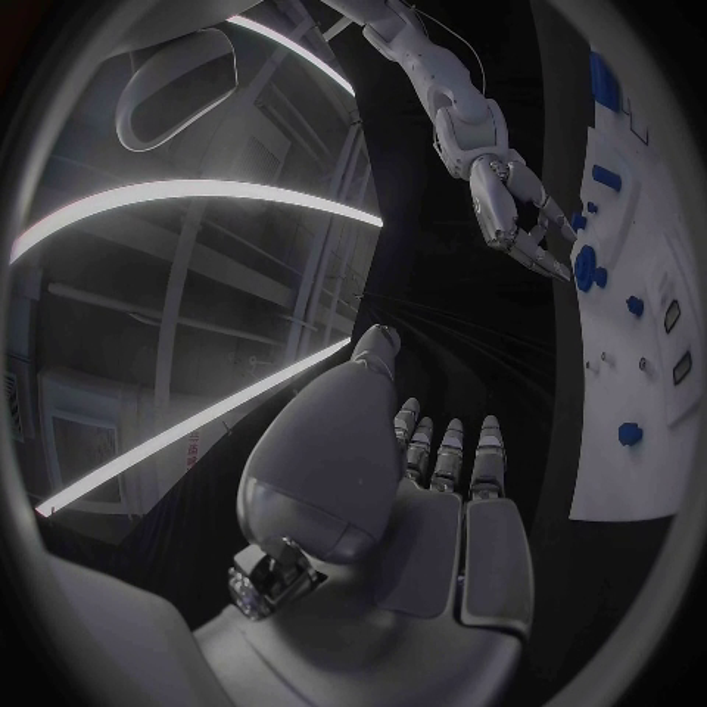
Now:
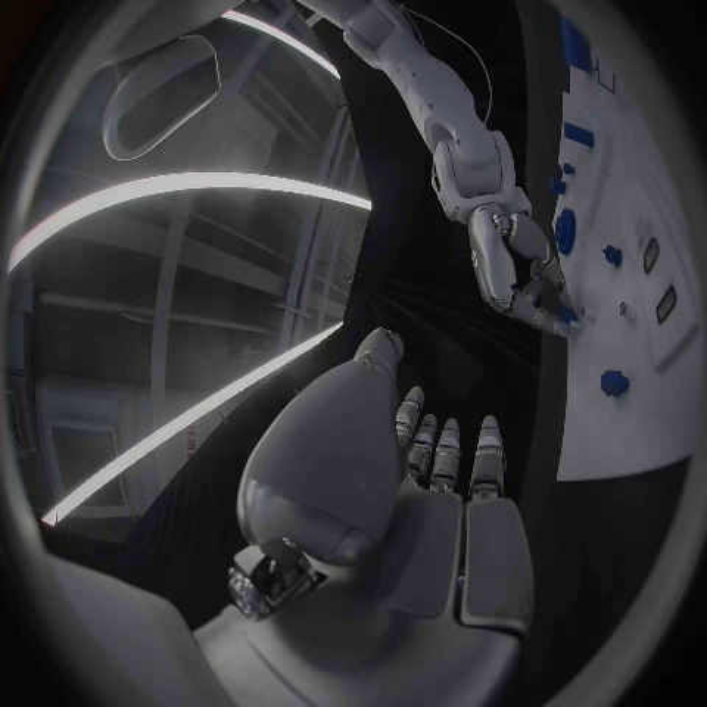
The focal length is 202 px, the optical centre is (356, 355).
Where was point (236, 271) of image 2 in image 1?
[245, 281]
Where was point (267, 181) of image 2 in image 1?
[279, 194]
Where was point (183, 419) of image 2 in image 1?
[186, 424]
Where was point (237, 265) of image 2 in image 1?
[247, 275]
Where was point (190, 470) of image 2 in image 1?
[192, 478]
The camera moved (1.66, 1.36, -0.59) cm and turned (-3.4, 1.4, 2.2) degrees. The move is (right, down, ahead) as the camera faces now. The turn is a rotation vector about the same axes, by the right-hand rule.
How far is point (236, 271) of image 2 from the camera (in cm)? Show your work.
Match in image 1: (245, 281)
Lens distortion: too large to triangulate
Depth by eye: about 191.5 cm
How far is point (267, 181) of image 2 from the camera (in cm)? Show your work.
Match in image 1: (279, 194)
Lens distortion: too large to triangulate
Depth by eye: about 117.8 cm
